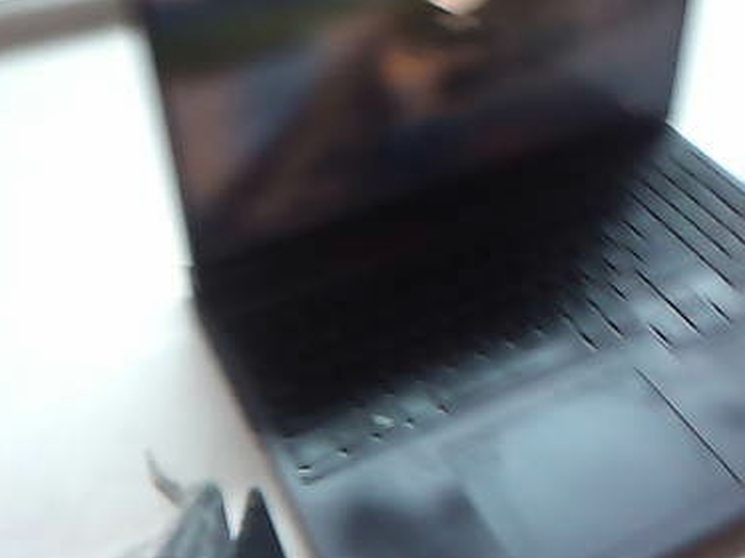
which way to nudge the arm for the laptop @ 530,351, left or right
Right.
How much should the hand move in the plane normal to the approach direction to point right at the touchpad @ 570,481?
Right: 12.8 centimetres, down: 26.3 centimetres.
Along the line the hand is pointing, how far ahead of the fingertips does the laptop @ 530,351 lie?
31.5 centimetres.
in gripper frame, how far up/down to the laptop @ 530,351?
Down: 24.9 centimetres.
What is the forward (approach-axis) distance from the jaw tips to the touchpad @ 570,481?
24.0 centimetres.
